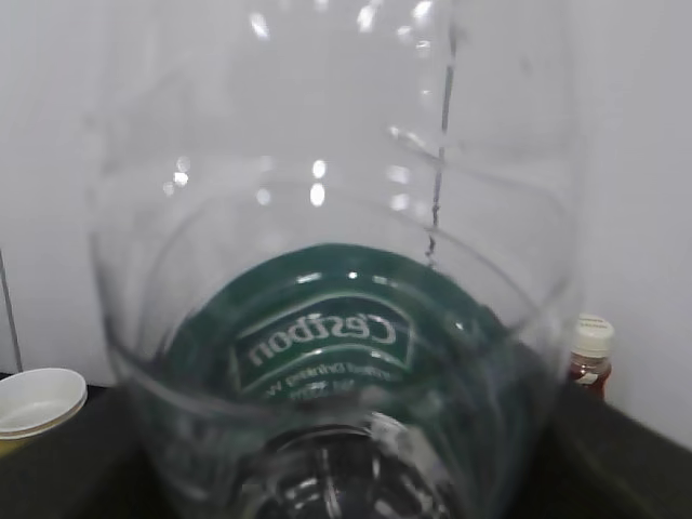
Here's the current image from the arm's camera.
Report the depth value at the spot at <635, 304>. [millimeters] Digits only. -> 383
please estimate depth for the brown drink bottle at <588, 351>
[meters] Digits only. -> 0.340
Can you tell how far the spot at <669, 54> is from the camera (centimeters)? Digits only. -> 33.3
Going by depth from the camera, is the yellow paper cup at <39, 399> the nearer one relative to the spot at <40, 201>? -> yes
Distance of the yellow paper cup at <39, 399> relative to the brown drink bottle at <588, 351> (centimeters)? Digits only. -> 36.8
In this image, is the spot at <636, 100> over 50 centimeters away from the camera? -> no
